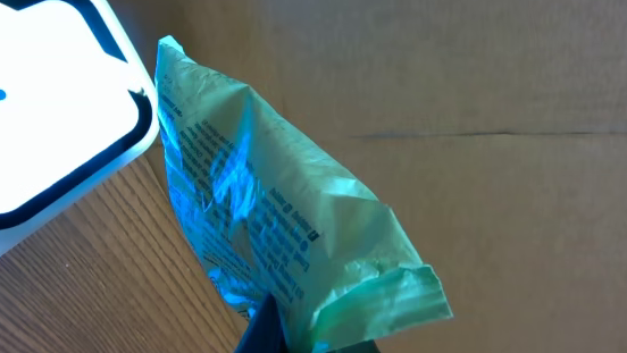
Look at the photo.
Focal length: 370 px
Question: How far is the point at (450,322) from where the picture was taken in m? Roughly is fine.
Answer: 0.30 metres

Question: What distance is the point at (101,123) from the camera at in m? Roughly is fine.
Answer: 0.16 metres

Question: Based on this photo, what's the distance between the point at (541,201) and the point at (464,83) in m? Roughly is fine.
Answer: 0.08 metres

Question: Estimate the distance that separates the point at (230,217) and the point at (450,322). Use m. Roughly is fine.
Answer: 0.27 metres

